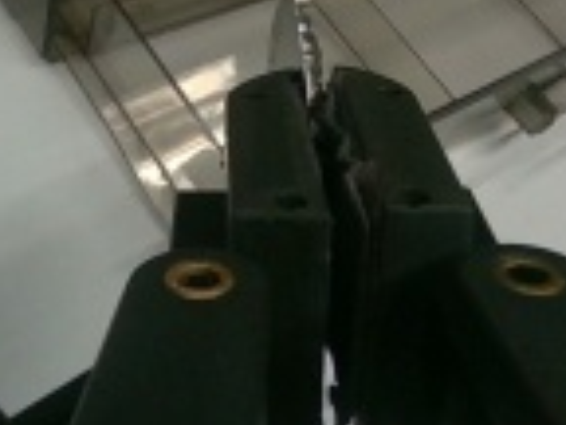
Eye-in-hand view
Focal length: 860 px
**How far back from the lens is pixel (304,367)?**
About 8.0 centimeters from the camera.

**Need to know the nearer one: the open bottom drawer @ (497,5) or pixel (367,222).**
Pixel (367,222) is closer to the camera.

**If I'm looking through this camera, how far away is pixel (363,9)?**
The depth is 25.5 centimeters.

